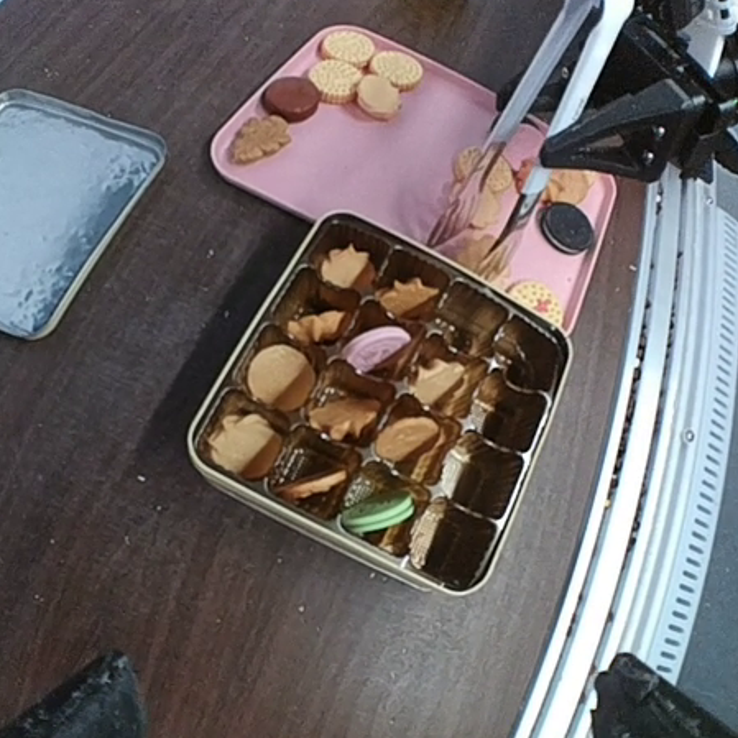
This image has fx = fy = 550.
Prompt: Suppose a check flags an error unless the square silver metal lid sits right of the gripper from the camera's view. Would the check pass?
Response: no

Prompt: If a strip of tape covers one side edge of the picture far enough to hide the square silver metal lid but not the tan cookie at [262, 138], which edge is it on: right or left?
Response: left

